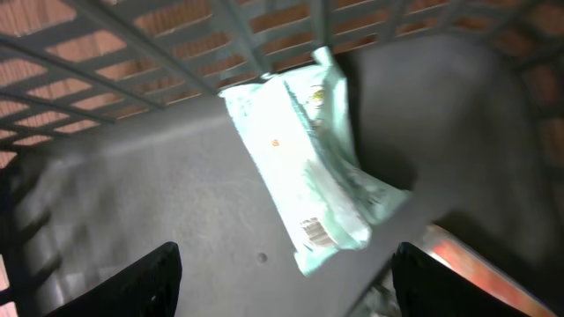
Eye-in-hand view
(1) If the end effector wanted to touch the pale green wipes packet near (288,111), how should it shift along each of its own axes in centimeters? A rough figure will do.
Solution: 0 cm right; 3 cm up; 8 cm forward
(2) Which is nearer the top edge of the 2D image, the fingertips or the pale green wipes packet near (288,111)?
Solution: the pale green wipes packet near (288,111)
